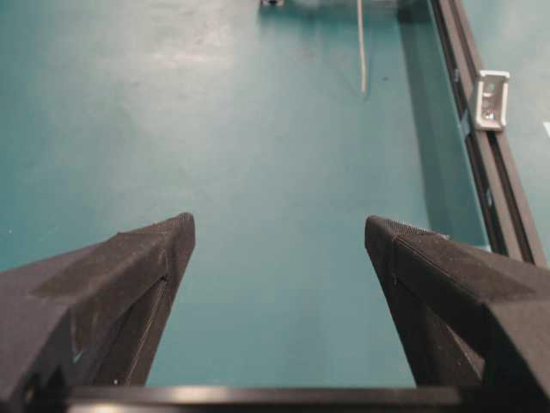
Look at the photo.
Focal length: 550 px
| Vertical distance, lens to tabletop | 27.2 centimetres |
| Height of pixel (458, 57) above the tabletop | 3.8 centimetres |
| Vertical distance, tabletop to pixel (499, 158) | 3.1 centimetres |
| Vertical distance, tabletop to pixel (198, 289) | 0.0 centimetres |
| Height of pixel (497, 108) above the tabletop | 4.7 centimetres |
